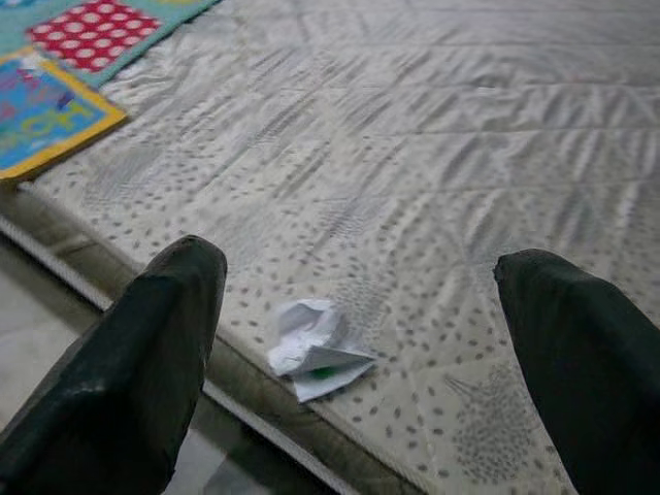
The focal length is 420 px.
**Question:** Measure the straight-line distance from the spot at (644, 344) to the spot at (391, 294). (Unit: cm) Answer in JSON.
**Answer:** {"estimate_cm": 37.4}

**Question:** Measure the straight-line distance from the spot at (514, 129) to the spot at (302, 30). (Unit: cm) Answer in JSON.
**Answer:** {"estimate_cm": 35.8}

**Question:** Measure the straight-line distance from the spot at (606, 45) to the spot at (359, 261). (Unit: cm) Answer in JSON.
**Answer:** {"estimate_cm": 63.1}

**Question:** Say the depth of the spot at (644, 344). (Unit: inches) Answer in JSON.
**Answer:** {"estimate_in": 2.4}

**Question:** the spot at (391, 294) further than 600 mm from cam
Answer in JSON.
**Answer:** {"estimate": false}

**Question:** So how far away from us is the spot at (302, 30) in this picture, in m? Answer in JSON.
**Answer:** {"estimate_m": 0.665}

